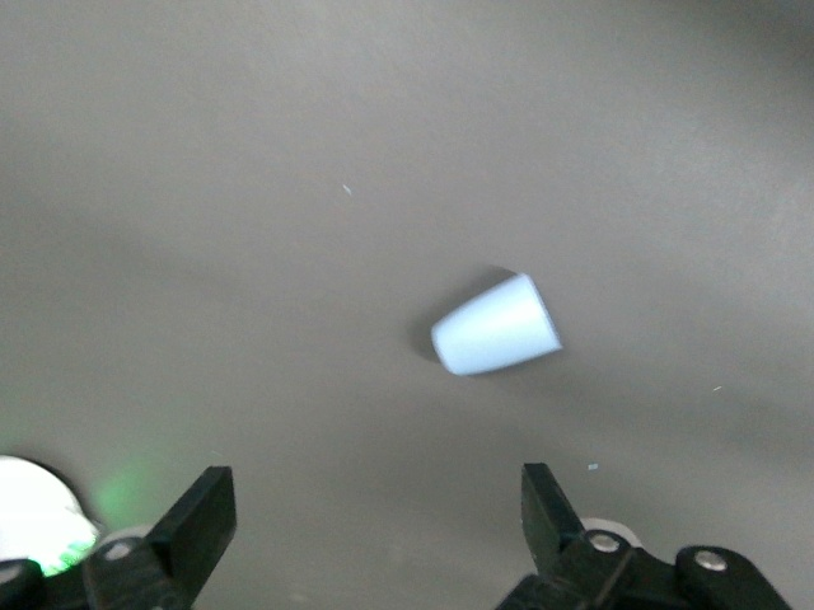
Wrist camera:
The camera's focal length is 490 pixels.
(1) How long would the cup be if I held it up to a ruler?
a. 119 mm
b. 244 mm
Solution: a
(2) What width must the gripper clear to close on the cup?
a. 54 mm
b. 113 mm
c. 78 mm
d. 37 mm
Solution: c
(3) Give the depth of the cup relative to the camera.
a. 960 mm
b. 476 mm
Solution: b
